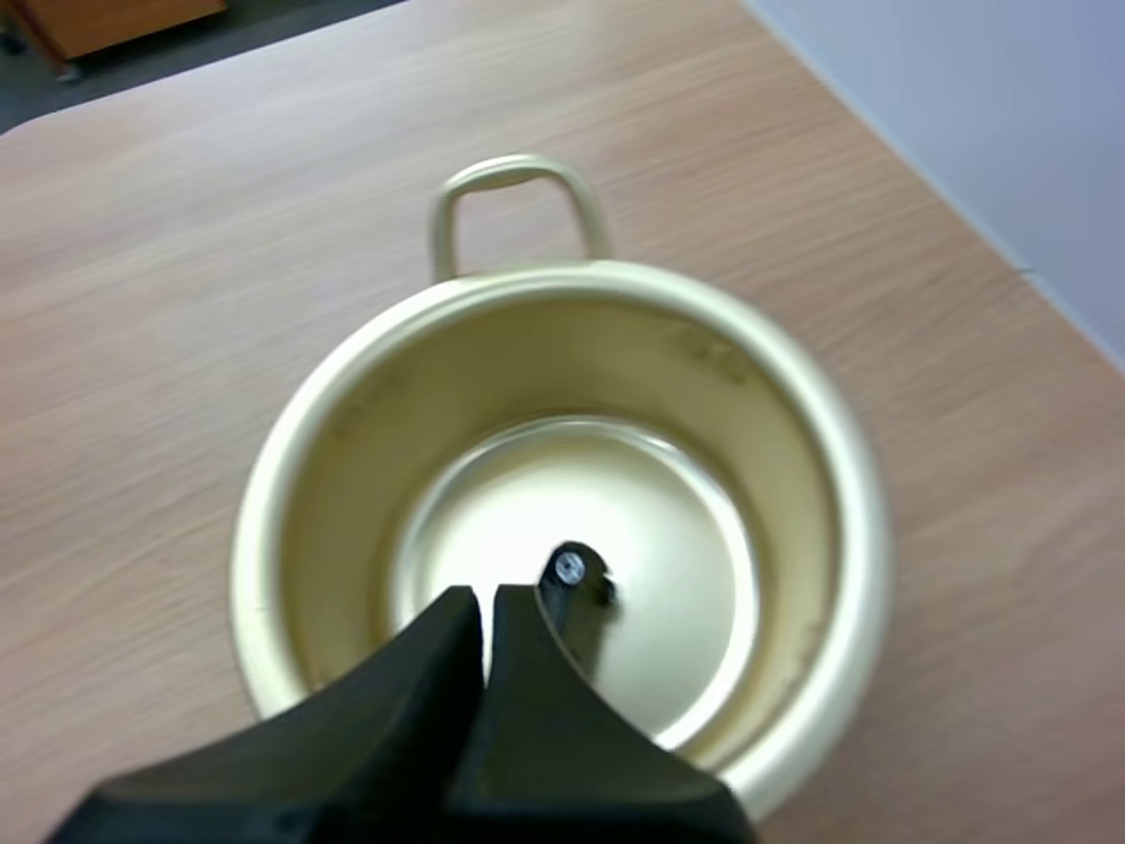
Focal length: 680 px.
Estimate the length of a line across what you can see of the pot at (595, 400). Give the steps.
True size ≈ 16.1 cm
Opposite edges: (284, 411), (888, 538)
Size in pixels = sqrt((888 - 284)^2 + (538 - 411)^2) = 617 px
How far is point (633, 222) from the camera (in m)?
0.313
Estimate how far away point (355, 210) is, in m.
0.336
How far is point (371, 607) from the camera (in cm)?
21.3
